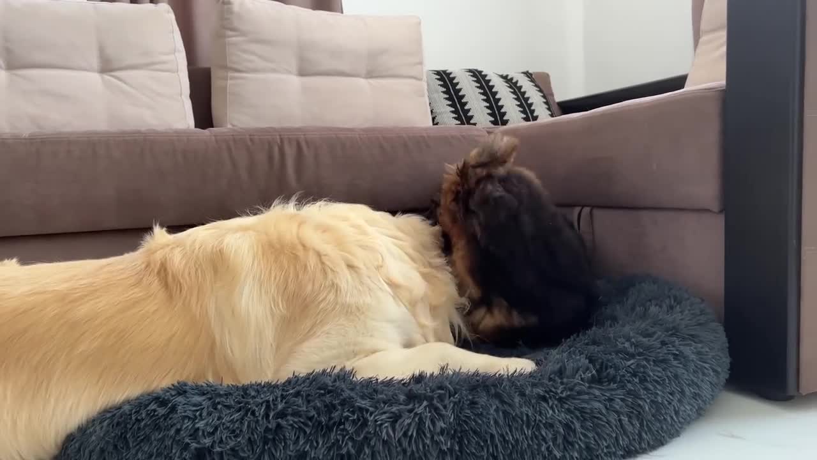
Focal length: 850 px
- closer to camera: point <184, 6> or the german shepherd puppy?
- The german shepherd puppy
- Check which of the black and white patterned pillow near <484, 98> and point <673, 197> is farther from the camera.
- The black and white patterned pillow near <484, 98>
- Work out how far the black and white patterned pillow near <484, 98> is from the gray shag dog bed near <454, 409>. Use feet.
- About 5.5 ft
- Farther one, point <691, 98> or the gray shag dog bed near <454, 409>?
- Point <691, 98>
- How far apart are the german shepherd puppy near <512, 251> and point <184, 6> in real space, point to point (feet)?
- About 5.5 ft
